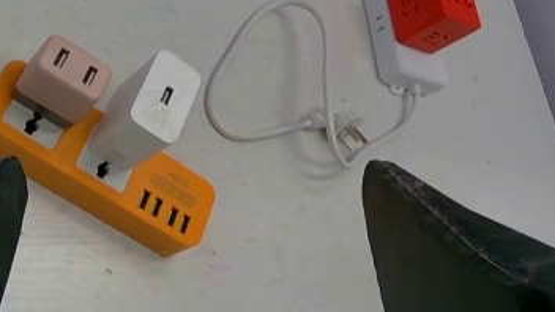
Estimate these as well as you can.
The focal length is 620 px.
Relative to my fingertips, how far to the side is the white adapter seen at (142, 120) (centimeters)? left by 3.4 cm
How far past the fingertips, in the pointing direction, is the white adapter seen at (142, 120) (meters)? 0.122 m
